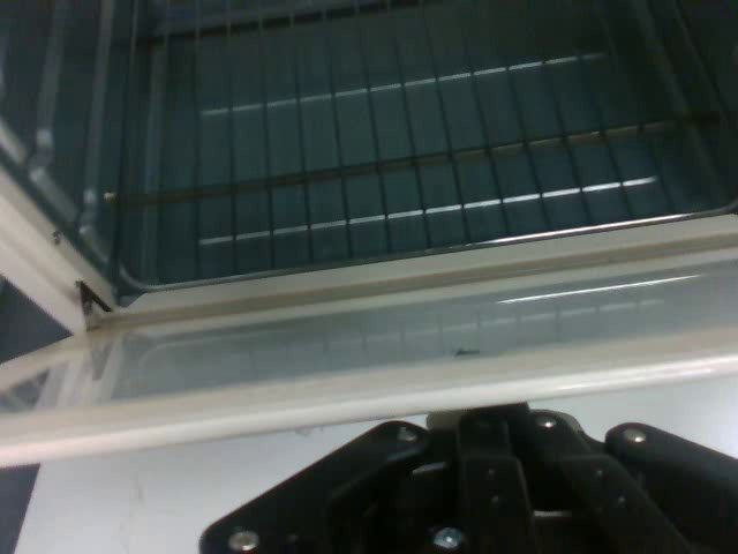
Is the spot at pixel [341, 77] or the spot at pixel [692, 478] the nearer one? spot at pixel [692, 478]
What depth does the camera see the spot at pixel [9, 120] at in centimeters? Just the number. 31.9
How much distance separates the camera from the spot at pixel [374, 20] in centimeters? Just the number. 52.3
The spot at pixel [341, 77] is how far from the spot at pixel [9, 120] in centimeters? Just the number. 24.5
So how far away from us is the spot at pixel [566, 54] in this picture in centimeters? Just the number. 49.1
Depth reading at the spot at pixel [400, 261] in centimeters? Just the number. 40.3
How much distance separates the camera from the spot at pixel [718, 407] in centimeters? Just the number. 37.5
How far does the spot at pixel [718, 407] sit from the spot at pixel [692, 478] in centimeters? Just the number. 28.6
